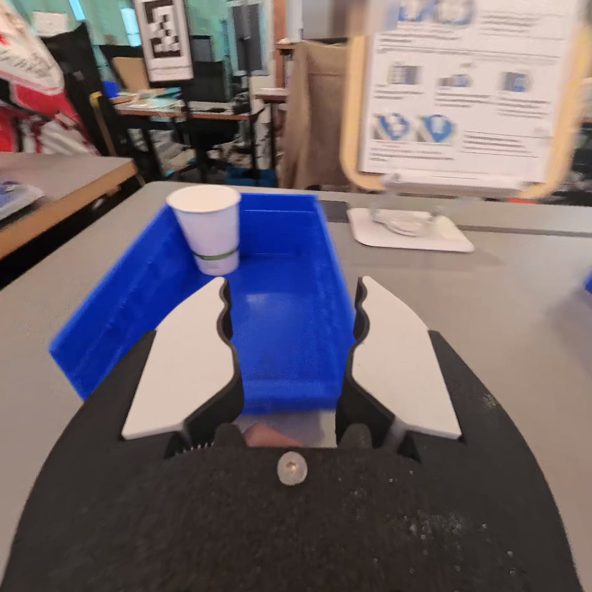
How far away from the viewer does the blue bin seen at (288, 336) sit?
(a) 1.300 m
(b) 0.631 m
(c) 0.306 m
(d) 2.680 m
c
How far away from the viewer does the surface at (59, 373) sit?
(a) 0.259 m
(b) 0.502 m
a
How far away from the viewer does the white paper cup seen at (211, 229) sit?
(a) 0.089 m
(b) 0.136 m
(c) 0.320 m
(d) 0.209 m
c
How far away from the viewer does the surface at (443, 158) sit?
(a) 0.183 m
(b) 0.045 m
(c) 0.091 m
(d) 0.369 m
d
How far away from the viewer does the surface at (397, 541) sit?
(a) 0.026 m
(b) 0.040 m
b
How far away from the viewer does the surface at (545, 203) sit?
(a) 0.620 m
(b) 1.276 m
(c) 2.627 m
c
